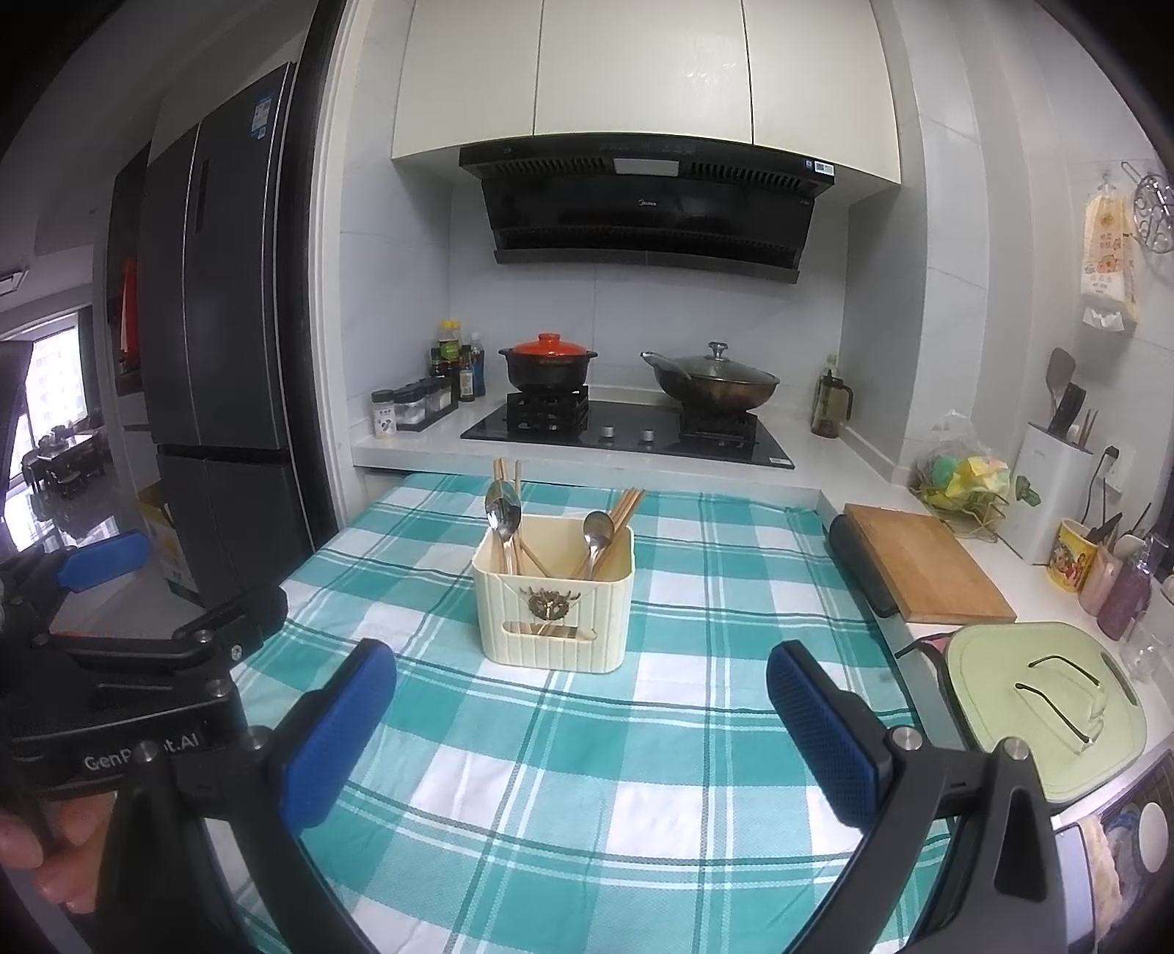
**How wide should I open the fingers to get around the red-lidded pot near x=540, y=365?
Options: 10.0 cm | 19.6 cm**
19.6 cm

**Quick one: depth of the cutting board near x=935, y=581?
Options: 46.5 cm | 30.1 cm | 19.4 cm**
46.5 cm

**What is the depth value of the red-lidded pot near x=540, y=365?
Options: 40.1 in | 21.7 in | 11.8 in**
40.1 in

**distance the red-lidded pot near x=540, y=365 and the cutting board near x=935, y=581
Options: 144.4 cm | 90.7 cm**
90.7 cm

